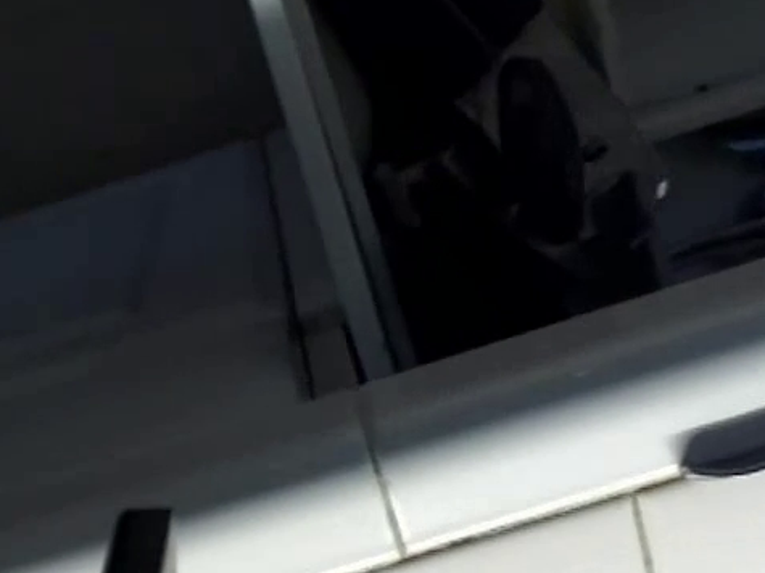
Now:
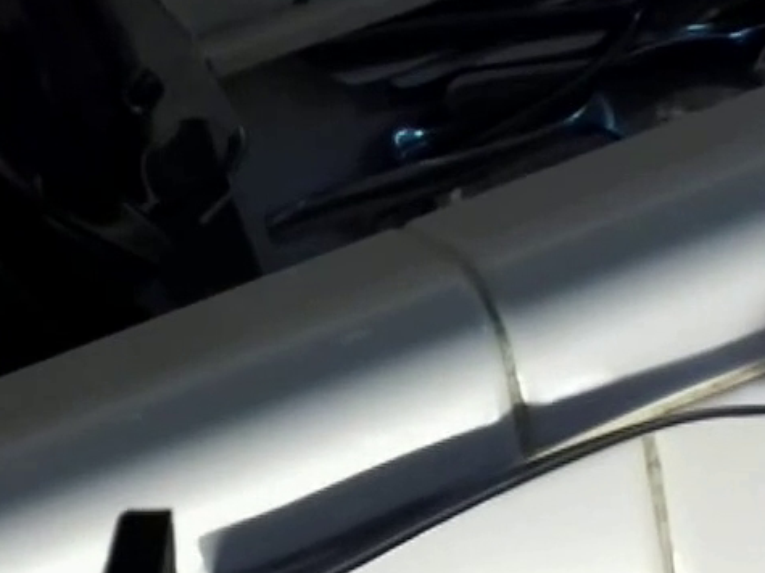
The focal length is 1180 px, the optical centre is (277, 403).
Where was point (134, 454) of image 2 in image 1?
[645, 374]
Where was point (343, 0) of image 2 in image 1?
[744, 89]
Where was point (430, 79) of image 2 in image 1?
out of view
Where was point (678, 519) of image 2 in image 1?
out of view
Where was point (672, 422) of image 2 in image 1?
out of view
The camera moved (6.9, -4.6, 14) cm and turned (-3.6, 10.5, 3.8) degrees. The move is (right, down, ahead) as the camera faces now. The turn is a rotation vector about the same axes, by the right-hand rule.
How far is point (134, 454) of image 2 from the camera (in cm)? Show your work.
In image 1: (645, 374)
Lens distortion: small
With the camera's turn undone = (645, 374) rotated by (3.6, -10.5, -3.8) degrees = (414, 285)
Disparity in x = 414 - 134 = 280 px
Pixels from centre = 414 - 277 = 137 px
Depth = (focal length · move right - pixels from centre · move ahead) / disparity = (1180 · 6.9 - 137 · 14) / 280 = (8142 - 1918) / 280 = 6224 / 280 = 22.2 cm
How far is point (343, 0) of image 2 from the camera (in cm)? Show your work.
In image 1: (744, 89)
Lens distortion: small
With the camera's turn undone = (744, 89) rotated by (3.6, -10.5, -3.8) degrees = (492, 4)
Disparity in x = 492 - 343 = 149 px
Pixels from centre = 492 - 277 = 215 px
Depth = (focal length · move right - pixels from centre · move ahead) / disparity = (1180 · 6.9 - 215 · 14) / 149 = (8142 - 3010) / 149 = 5132 / 149 = 34.4 cm
